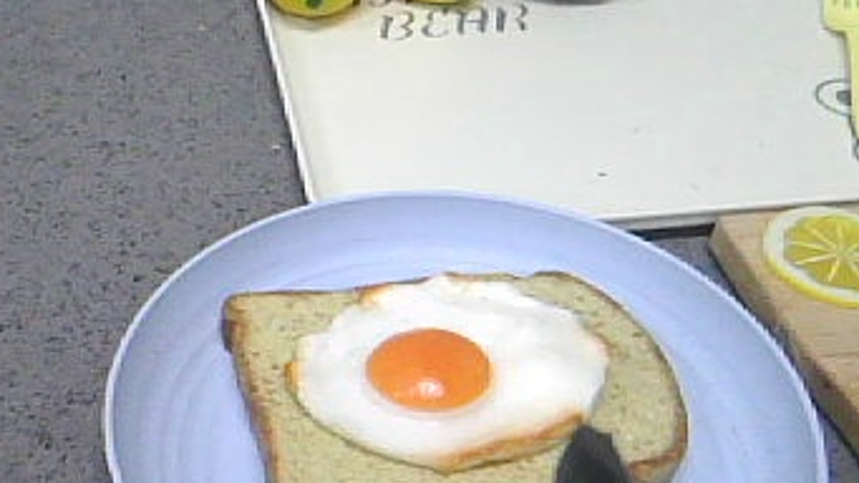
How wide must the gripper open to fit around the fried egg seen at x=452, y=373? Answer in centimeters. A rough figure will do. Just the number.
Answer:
9
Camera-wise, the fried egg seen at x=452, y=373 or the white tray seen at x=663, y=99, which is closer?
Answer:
fried egg
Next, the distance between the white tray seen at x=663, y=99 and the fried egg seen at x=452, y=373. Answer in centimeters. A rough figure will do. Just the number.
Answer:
26
